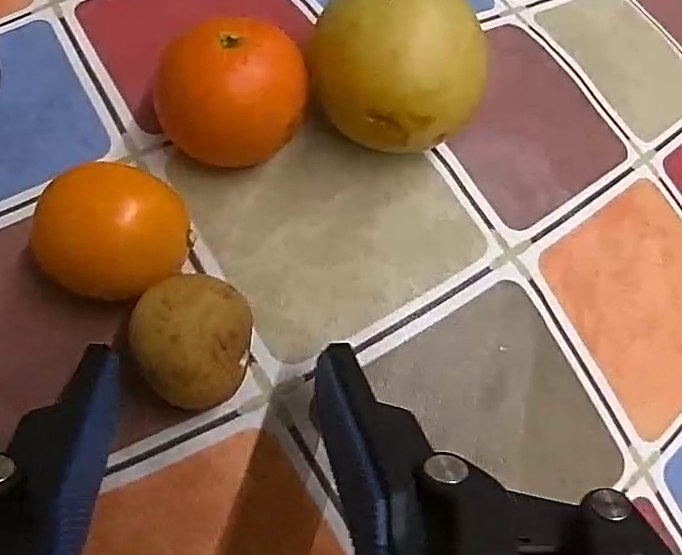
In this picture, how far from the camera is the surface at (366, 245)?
It's roughly 15.3 cm from the lens.
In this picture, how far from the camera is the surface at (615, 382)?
It's roughly 15.2 cm from the lens.
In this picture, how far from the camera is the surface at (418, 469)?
It's roughly 8.3 cm from the lens.
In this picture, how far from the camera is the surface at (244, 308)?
It's roughly 12.0 cm from the lens.
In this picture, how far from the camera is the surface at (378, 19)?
It's roughly 12.9 cm from the lens.
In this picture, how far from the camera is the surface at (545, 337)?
It's roughly 15.3 cm from the lens.
